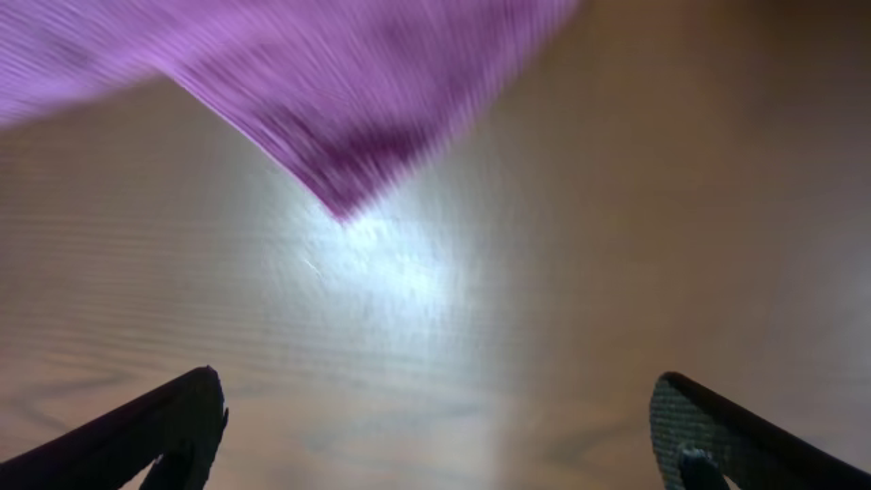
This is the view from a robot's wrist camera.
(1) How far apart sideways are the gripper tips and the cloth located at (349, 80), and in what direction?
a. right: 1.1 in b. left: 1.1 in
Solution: b
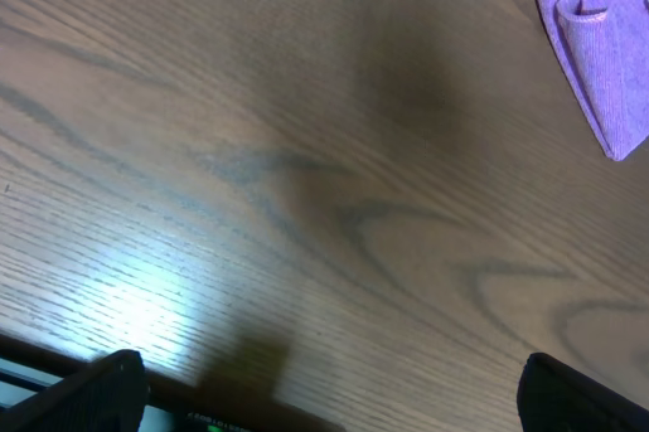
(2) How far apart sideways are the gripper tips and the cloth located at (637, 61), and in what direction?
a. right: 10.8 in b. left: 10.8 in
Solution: a
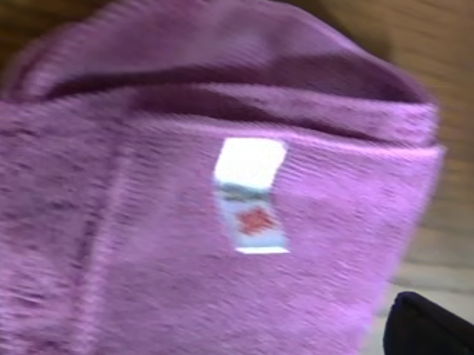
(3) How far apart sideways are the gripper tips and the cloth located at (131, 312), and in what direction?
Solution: left: 0.5 in
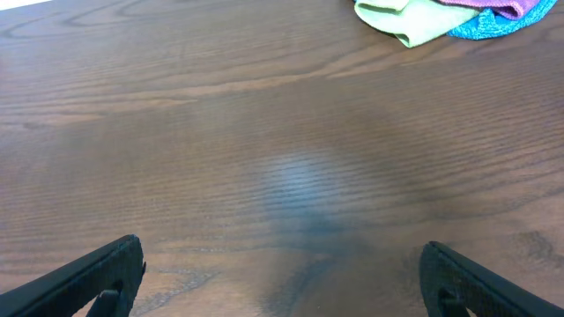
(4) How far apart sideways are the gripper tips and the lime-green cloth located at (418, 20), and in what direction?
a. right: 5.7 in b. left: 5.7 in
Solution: a
